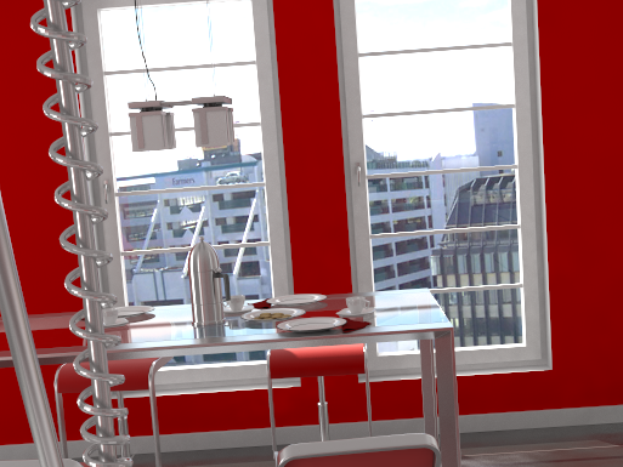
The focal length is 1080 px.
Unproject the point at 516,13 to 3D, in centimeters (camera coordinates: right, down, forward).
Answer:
(103, -110, 547)

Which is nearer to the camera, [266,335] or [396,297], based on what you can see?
[266,335]

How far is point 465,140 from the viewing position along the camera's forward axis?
18.2 ft

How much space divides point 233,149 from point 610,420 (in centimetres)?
239

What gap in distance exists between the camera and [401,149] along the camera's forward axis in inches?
219

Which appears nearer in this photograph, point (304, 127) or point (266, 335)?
point (266, 335)

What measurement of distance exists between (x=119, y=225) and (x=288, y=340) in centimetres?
263

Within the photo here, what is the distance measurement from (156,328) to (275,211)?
2.13 m

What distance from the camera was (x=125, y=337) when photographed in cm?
337

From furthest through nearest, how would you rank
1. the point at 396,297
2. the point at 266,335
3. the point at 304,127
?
1. the point at 304,127
2. the point at 396,297
3. the point at 266,335

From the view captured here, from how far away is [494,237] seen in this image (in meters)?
5.59

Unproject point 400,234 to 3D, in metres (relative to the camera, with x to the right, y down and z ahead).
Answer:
(0.46, 0.01, 5.59)

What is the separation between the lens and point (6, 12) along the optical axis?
5.39 m

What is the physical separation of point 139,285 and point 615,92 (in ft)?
8.58

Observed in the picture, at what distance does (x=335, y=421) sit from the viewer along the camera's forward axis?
18.3 ft

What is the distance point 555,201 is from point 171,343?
2.82 m

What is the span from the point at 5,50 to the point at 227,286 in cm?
254

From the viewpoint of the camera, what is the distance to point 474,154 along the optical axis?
5.56 metres

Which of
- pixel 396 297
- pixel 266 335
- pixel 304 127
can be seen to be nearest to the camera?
pixel 266 335

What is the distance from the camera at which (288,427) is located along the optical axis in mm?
5556

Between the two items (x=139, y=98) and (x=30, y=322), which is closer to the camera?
(x=30, y=322)

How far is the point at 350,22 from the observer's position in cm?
548

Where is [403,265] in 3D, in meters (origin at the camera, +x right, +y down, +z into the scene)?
(0.48, 0.17, 5.61)
